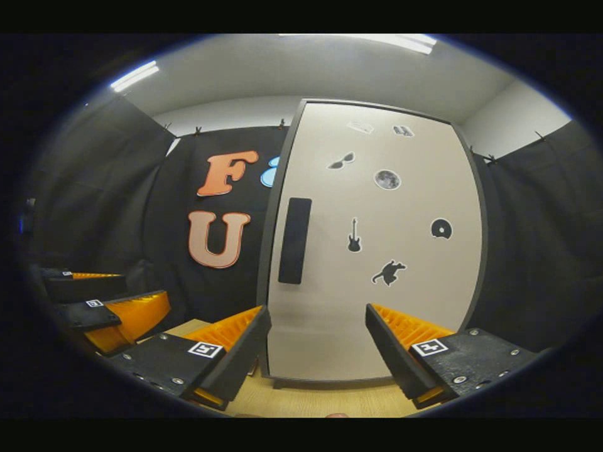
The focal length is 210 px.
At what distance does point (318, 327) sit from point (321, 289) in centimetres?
6.8

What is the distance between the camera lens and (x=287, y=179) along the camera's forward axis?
0.322m

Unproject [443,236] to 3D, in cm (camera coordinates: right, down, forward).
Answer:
(22.1, 1.7, 25.7)

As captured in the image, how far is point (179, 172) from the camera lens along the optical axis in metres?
0.842

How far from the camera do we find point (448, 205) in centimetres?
26.7

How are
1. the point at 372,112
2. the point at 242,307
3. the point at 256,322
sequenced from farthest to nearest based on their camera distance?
the point at 242,307
the point at 372,112
the point at 256,322

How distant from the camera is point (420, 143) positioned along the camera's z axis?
0.312m

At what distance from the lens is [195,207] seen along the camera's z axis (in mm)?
802

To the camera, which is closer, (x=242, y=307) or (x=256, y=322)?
(x=256, y=322)

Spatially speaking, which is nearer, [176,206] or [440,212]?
[440,212]

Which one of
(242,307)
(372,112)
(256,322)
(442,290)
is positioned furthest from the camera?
(242,307)

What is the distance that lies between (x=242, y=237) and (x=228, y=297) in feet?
0.941

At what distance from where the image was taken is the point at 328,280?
0.888ft

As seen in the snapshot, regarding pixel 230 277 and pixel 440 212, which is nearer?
pixel 440 212

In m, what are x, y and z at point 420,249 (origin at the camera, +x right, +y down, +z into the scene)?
(0.178, 0.039, 0.260)

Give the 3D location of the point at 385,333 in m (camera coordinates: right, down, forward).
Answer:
(0.048, 0.072, 0.094)

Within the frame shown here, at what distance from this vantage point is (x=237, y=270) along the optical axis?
749mm

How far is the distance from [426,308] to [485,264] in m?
0.137

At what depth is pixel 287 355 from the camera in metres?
0.256

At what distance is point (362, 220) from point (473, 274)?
22.1 cm

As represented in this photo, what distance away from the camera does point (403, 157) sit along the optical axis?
0.306 meters

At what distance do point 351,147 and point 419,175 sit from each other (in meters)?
0.133

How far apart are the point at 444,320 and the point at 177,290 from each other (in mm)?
962
